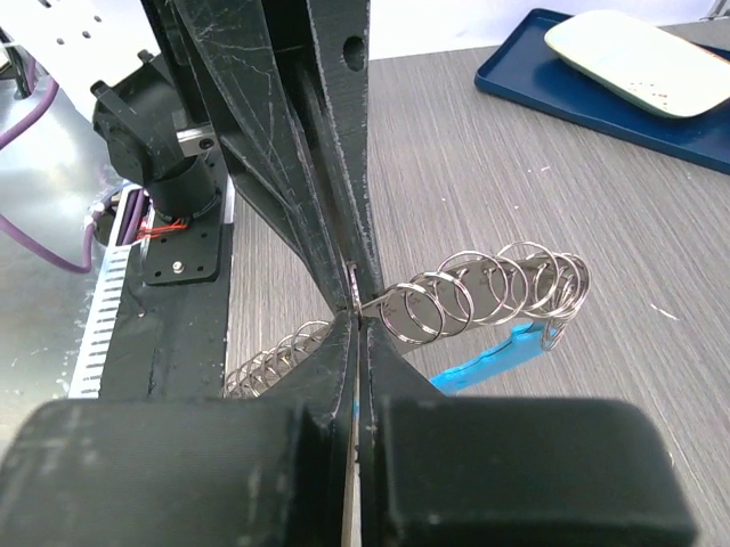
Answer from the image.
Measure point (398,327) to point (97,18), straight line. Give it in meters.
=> about 0.347 meters
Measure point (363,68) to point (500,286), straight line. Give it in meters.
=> about 0.081 meters
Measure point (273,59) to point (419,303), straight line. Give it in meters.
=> about 0.085 meters
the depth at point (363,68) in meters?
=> about 0.131 meters
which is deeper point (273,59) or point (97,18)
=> point (97,18)
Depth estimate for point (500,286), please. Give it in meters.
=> about 0.148 meters
